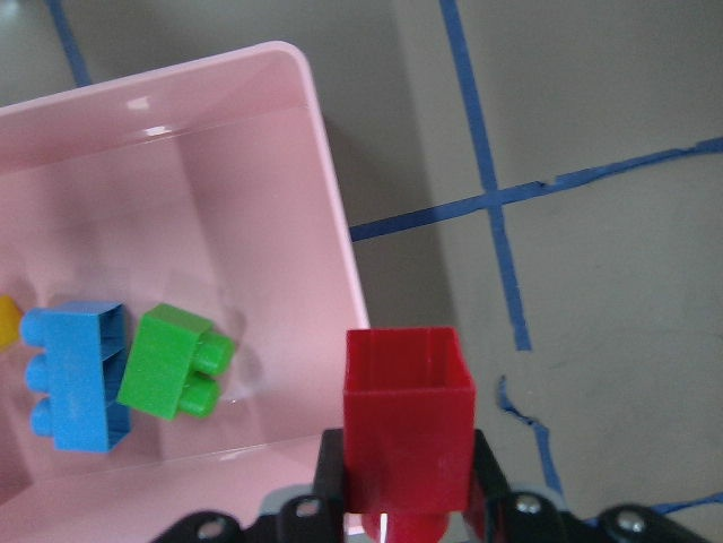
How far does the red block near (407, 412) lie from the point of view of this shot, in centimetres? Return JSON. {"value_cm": 12.5}
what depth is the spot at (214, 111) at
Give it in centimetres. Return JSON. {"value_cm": 31.3}
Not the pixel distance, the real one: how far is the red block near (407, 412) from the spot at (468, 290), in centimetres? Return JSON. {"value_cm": 23.2}
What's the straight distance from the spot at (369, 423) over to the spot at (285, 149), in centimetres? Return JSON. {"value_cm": 24.7}
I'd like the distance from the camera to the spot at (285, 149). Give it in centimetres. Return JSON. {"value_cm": 33.8}
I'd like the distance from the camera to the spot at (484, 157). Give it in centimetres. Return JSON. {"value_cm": 33.4}
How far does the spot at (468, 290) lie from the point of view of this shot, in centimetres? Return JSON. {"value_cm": 34.8}
